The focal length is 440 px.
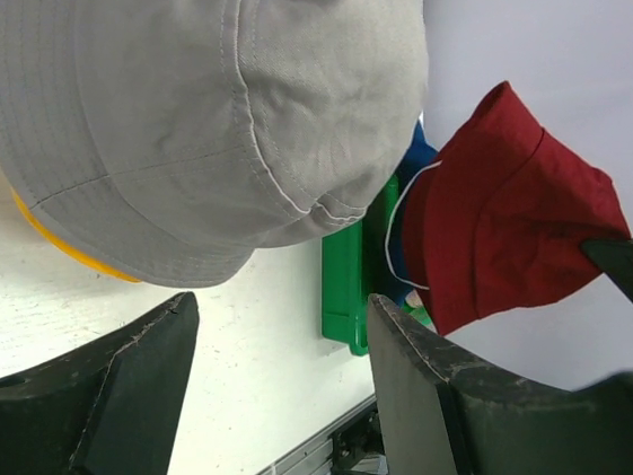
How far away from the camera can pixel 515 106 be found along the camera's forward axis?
0.38 meters

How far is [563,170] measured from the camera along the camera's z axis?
384 millimetres

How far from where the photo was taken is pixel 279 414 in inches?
20.31

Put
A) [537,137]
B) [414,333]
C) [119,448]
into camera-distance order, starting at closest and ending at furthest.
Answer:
[119,448] → [414,333] → [537,137]

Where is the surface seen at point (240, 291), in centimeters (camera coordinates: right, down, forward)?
(-7.9, 5.7, 46.0)

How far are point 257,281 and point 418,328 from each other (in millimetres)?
386

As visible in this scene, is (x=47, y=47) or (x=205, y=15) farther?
(x=47, y=47)

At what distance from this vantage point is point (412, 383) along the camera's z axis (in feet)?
0.29

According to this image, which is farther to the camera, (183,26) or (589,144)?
(589,144)

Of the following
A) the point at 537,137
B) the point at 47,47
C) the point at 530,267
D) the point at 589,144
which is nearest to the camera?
the point at 47,47

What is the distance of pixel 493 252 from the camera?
1.462ft

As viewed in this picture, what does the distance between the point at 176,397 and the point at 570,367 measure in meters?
0.85

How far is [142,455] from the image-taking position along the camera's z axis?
9.6 centimetres

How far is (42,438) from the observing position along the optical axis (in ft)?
0.19

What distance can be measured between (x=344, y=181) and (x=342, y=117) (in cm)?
2.8

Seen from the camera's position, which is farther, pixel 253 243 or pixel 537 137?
pixel 537 137

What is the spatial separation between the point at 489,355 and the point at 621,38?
1.924ft

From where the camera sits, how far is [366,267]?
57.0 cm

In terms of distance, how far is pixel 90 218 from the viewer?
21.3 centimetres

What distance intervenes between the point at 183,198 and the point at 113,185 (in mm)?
39

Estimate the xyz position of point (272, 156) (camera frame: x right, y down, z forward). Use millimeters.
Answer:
(-17, -31, 171)

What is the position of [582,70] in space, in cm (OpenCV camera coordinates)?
(44.8, -28.1, 77.1)

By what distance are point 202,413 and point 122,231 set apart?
26.3 centimetres
